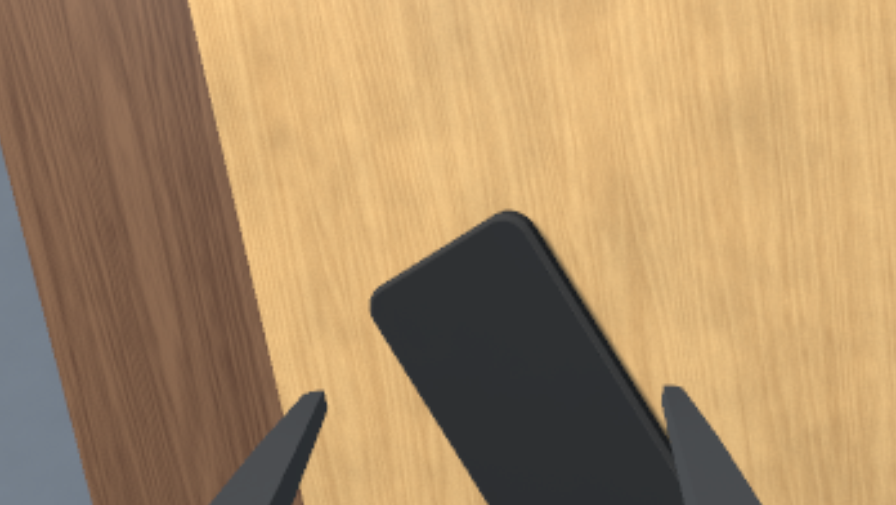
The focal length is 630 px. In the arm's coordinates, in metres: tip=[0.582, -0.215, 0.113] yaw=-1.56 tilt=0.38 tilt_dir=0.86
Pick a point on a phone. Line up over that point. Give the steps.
Phone: at (547, 426)
Where the gripper would land: (590, 260)
Offset right in the image ~ -0.014 m
Offset up in the image ~ -0.057 m
Image right, in the arm's axes = (cos(yaw), sin(yaw)) = (cos(-1.56), sin(-1.56)) = (0.011, -1.000)
Image up, in the arm's axes = (-sin(yaw), cos(yaw)) = (1.000, 0.011)
Move = offset right * image right + offset up * image up = -0.014 * (0.011, -1.000) + (-0.057) * (1.000, 0.011) = (-0.057, 0.013) m
Goal = tip + move = (0.582, -0.215) + (-0.057, 0.013) = (0.525, -0.202) m
Distance to move = sqrt((-0.057)**2 + 0.013**2) = 0.058 m
Lined up already (within 0.02 m)? 0.058 >= 0.02, so no
